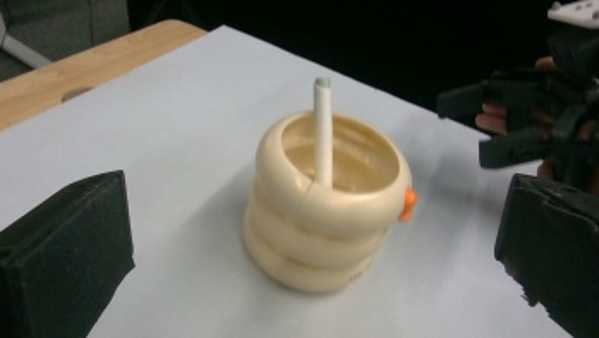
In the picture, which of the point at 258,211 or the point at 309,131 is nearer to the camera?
the point at 258,211

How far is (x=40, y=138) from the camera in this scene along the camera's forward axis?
321 mm

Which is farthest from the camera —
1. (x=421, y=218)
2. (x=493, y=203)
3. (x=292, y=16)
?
(x=292, y=16)

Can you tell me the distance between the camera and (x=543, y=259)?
0.08 m

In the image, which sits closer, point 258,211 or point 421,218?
point 258,211

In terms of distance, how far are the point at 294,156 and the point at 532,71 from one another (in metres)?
0.23

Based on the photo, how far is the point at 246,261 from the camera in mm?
279

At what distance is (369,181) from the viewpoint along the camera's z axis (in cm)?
28.4

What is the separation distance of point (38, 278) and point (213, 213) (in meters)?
0.25

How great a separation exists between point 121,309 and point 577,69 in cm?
37.0

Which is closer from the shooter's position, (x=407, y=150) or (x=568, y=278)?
(x=568, y=278)

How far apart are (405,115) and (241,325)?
1.148 feet

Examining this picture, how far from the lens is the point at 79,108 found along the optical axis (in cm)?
36.2

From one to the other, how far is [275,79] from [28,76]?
0.29 metres

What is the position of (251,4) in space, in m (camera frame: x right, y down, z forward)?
(-0.165, -0.562, 1.259)

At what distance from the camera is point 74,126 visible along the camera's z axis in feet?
1.12

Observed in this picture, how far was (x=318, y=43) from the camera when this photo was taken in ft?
3.83

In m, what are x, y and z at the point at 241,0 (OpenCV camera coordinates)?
(-0.203, -0.584, 1.279)

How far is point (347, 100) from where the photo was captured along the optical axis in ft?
1.59

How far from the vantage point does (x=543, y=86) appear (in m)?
0.32

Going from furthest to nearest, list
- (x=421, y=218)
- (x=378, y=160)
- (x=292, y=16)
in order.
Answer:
(x=292, y=16), (x=421, y=218), (x=378, y=160)

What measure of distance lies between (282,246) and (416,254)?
138 millimetres

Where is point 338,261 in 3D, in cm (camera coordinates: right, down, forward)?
(2.5, 6.0, 24.1)
